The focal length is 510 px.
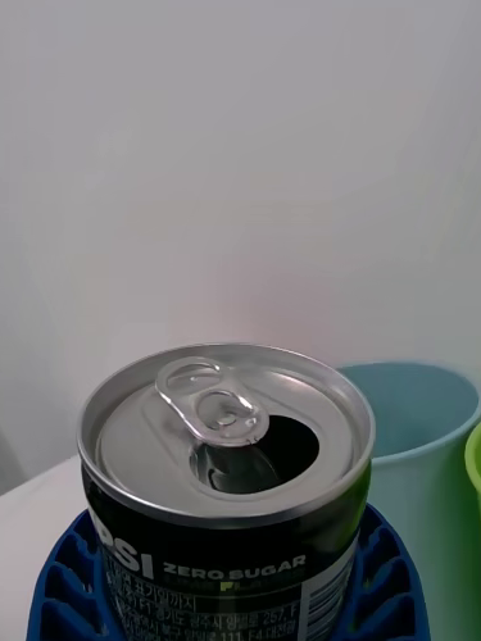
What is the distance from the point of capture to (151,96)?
0.529 meters

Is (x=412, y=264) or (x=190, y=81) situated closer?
(x=412, y=264)

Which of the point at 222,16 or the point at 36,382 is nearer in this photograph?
the point at 222,16

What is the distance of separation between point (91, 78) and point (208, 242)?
0.807ft

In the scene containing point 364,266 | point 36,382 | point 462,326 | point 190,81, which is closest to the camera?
point 462,326

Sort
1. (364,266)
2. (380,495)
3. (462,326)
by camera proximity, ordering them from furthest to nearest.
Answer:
(364,266), (462,326), (380,495)

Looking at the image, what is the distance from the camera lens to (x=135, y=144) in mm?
571

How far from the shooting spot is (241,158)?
0.475m

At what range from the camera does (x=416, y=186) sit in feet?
1.226

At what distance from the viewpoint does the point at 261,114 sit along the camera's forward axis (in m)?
0.445

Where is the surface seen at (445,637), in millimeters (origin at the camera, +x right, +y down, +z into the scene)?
(129, 199, 310)

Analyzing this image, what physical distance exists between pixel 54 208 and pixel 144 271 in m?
0.210

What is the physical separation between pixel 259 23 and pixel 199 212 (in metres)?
0.184

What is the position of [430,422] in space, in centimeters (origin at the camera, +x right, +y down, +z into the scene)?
(14.7, 7.9, 39.2)

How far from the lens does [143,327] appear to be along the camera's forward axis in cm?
68.7

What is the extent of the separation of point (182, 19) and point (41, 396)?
813 mm

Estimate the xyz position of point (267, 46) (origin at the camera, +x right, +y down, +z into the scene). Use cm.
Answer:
(2.2, -22.4, 42.0)

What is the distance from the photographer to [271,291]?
19.80 inches

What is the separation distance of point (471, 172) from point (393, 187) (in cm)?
5.7

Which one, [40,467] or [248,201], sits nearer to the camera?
[248,201]

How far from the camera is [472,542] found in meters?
0.300

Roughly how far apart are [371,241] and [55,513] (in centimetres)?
61.8

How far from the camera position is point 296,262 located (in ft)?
1.542
